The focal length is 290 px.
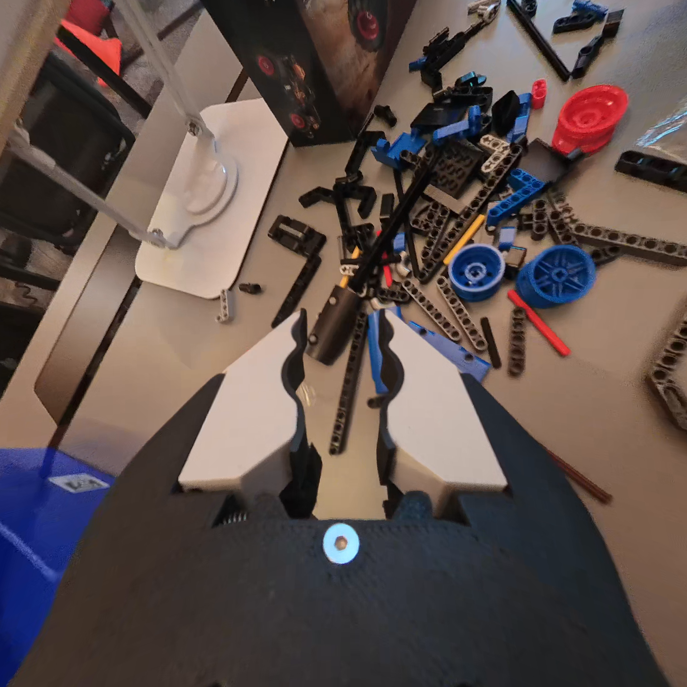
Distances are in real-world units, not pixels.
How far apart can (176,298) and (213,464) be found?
0.29 meters

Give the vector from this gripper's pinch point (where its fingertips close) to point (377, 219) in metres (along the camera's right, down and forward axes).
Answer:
(0.027, -0.083, 0.078)

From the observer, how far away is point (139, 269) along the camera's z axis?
1.105 ft

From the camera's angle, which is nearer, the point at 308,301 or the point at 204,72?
the point at 308,301

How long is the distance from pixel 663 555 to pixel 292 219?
1.034ft

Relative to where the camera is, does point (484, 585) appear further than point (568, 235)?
No

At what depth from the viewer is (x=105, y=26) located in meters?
2.55

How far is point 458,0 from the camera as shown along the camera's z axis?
0.24 m

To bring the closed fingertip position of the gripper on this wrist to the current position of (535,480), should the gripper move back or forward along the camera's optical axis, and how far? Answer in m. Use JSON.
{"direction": "back", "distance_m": 0.089}

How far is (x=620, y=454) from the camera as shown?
0.472 ft

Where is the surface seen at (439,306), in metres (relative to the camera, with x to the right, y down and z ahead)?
(0.065, -0.025, 0.196)

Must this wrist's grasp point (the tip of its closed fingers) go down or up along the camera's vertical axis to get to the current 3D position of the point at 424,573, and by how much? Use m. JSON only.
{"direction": "down", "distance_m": 0.052}

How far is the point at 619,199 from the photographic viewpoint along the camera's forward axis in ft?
0.55

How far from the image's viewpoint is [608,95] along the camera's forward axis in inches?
6.51

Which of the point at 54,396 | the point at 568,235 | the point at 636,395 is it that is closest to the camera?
the point at 636,395

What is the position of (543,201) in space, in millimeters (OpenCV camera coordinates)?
(122, -86, 176)

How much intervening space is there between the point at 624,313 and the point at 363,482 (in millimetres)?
179

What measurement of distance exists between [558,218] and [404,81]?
18.2 cm

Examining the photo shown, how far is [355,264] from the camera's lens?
221mm

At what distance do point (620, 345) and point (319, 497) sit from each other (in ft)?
0.66

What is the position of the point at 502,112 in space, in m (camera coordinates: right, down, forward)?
(0.109, -0.158, 0.197)

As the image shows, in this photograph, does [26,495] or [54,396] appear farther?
[54,396]

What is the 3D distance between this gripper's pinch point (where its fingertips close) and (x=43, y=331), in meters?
0.49

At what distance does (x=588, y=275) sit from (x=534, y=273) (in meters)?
0.02

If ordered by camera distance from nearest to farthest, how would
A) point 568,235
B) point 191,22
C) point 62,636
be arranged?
1. point 62,636
2. point 568,235
3. point 191,22

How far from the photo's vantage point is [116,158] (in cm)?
104.6

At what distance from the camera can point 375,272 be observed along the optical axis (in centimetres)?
21.2
